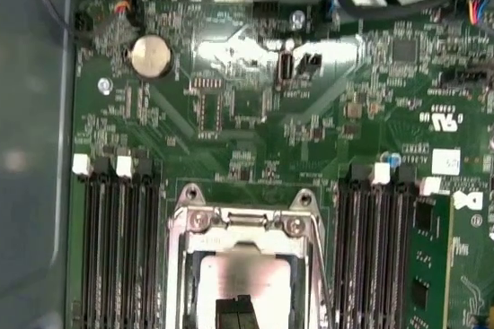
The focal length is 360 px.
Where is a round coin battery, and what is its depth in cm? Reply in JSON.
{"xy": [151, 56], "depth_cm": 17.2}
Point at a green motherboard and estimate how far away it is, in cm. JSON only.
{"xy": [234, 129], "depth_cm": 17.6}
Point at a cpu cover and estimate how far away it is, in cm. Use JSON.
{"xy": [243, 217], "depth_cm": 17.0}
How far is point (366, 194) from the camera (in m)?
0.168
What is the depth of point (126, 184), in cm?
17.1
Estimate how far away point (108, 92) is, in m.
0.179
